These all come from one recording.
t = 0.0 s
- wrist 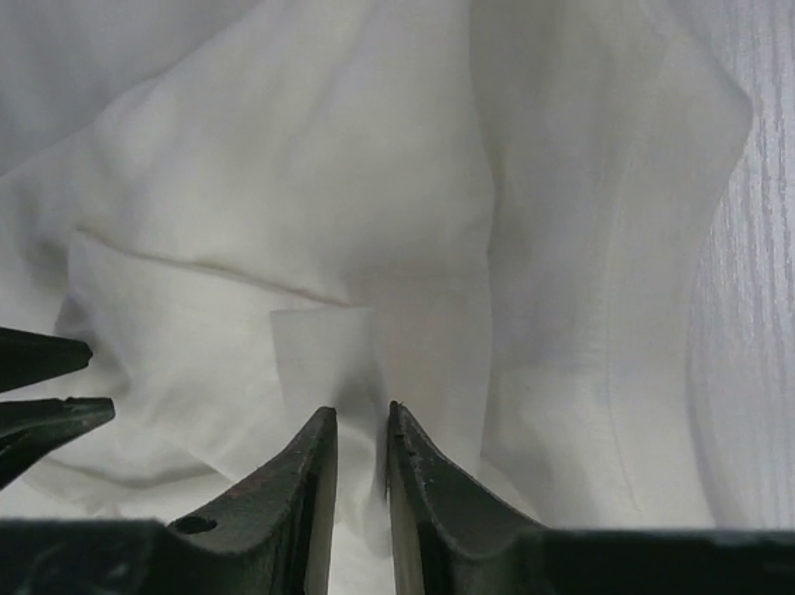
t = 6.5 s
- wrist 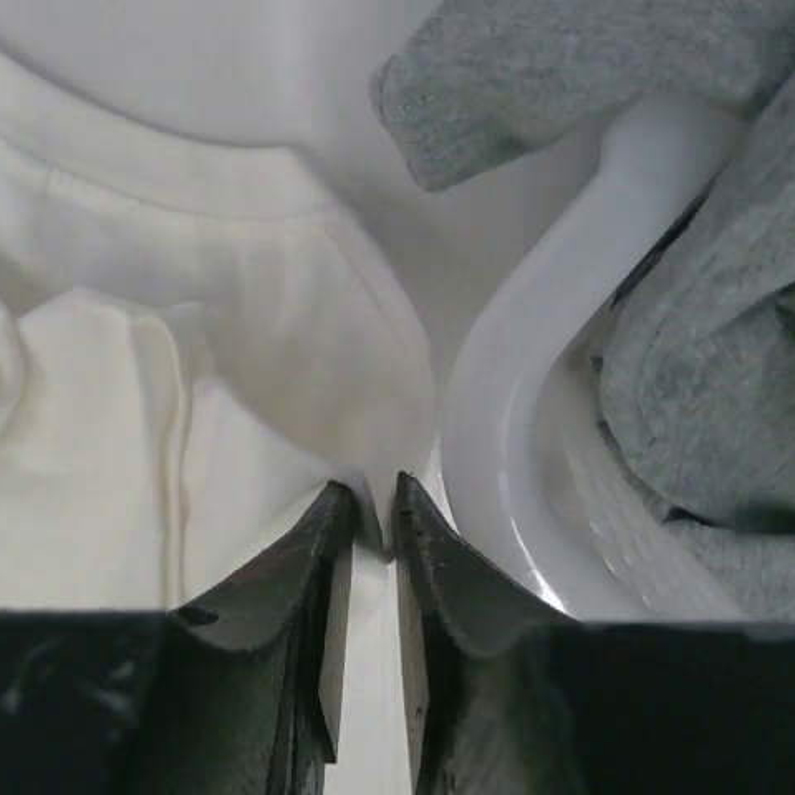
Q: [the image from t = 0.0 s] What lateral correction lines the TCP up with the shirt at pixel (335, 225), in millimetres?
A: Centering the tool tip on the shirt at pixel (335, 225) calls for a sideways translation of 9 millimeters to the left.
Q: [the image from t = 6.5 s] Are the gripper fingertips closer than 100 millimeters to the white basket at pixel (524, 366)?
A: Yep
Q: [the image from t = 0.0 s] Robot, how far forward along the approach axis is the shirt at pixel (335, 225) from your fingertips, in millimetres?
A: Only counting the approach direction, the shirt at pixel (335, 225) is forward of the fingertip plane by 60 millimeters.
